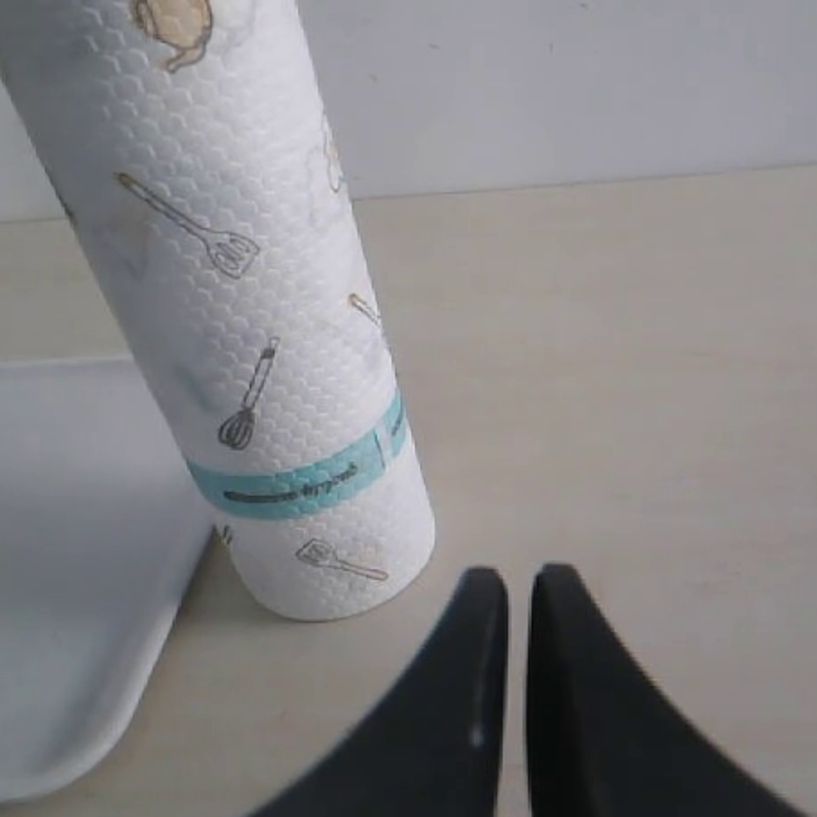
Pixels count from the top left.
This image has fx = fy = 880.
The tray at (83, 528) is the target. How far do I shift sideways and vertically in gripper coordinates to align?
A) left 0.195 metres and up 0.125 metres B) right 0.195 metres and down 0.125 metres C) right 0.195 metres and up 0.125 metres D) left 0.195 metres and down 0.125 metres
D
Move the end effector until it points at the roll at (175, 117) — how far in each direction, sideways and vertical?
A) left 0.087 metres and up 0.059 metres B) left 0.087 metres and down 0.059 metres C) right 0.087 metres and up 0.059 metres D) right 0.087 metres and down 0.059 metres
A
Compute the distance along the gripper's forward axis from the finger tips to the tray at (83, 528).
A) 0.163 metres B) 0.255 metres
B
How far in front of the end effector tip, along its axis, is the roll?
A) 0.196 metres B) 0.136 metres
B
